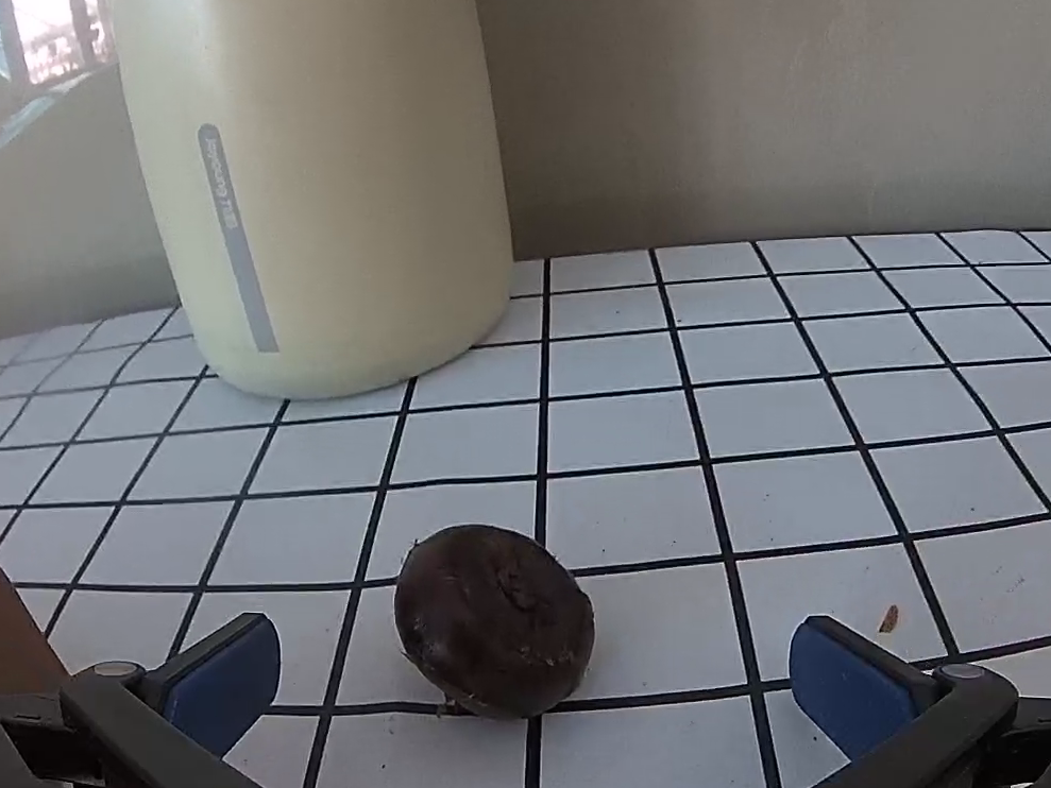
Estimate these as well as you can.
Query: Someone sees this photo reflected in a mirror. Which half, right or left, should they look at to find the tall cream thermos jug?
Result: right
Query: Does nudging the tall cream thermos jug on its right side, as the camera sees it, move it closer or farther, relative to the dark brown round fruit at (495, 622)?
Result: farther
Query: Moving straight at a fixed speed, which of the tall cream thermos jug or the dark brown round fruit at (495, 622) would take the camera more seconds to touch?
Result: the tall cream thermos jug
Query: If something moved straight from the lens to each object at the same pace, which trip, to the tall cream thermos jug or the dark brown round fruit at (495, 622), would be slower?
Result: the tall cream thermos jug
